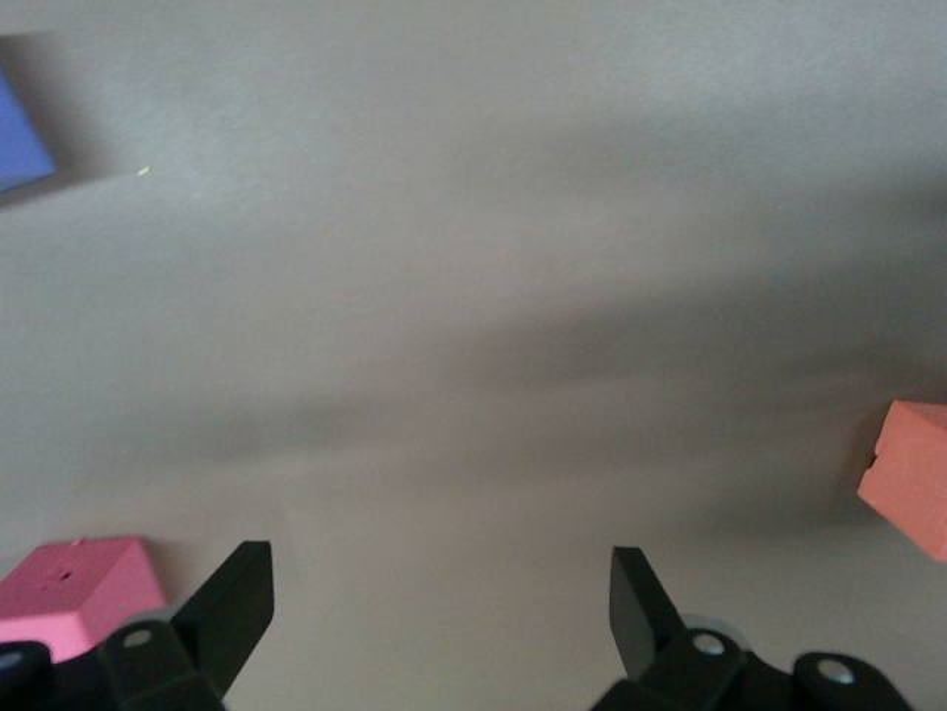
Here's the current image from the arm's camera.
- If the orange block near <906, 480> is pushed straight away from the red-pink cube near <74, 591>, which way does the orange block near <906, 480> slide in the image, left or right?
= right
- If this photo were mirrored horizontally, would the red-pink cube near <74, 591> appear to the left or right of the orange block near <906, 480>?
= right
